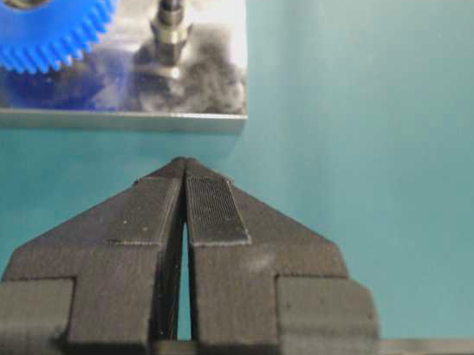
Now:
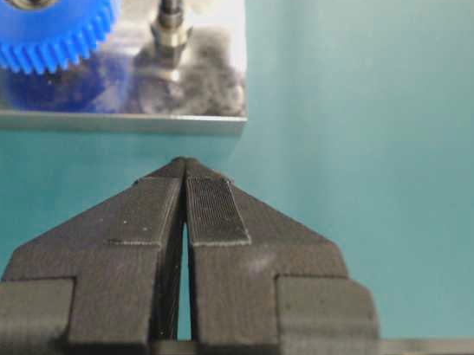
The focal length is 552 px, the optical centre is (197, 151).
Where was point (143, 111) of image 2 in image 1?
[143, 109]
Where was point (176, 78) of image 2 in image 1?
[176, 75]
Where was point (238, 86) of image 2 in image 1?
[239, 83]
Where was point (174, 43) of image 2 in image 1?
[174, 40]
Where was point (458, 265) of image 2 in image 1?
[459, 263]
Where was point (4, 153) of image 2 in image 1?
[4, 152]
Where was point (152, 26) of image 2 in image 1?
[151, 23]
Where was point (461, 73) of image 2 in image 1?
[462, 70]
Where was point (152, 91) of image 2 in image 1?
[152, 88]
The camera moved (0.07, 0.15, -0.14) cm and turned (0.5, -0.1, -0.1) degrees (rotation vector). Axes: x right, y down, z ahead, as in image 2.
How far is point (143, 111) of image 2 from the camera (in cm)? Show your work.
Same point in image 1: (143, 109)
Lens distortion: small
With the camera's turn undone = (143, 109) rotated by (-0.5, 0.1, 0.1) degrees = (144, 114)
Shift in y = 114 - 111 = 3 px, too small to triangulate
Estimated depth ≈ 27.5 cm
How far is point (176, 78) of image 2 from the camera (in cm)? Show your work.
Same point in image 1: (176, 75)
Lens distortion: small
With the camera's turn undone = (176, 75) rotated by (-0.5, 0.1, 0.1) degrees = (177, 80)
Shift in y = 80 - 78 = 2 px, too small to triangulate
Estimated depth ≈ 28.3 cm
